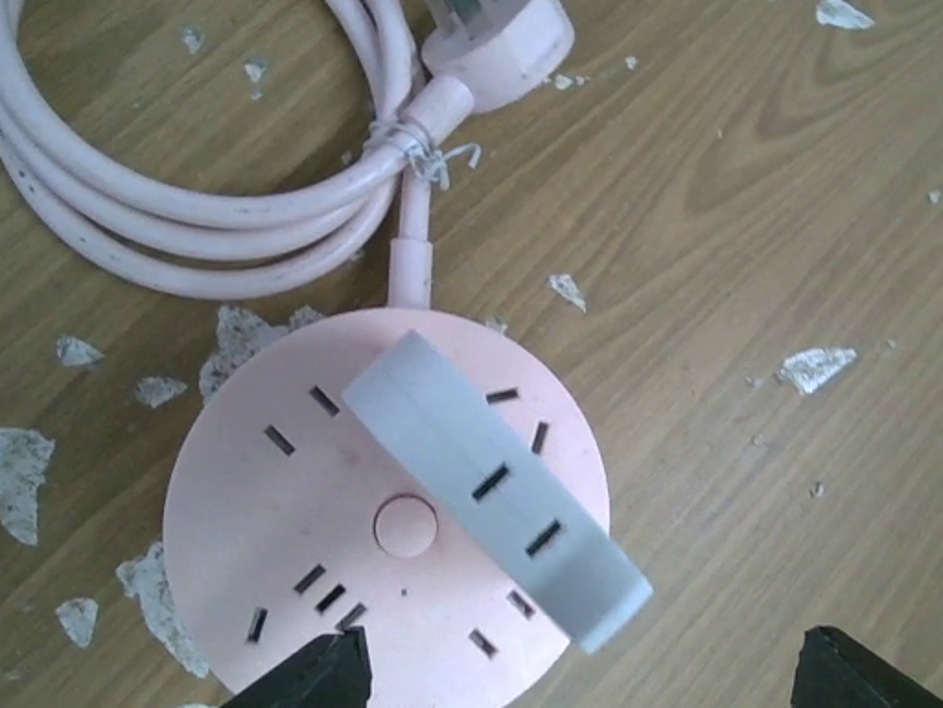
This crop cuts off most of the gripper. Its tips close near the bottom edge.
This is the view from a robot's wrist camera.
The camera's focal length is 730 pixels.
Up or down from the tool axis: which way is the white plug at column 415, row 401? In the gripper frame, the vertical direction toward the white plug at column 415, row 401 is up.
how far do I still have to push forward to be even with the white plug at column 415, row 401 Projected onto the approach axis, the distance from the fingertips to the white plug at column 415, row 401 comes to 3.0 cm.
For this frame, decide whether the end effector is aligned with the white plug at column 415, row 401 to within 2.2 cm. No.
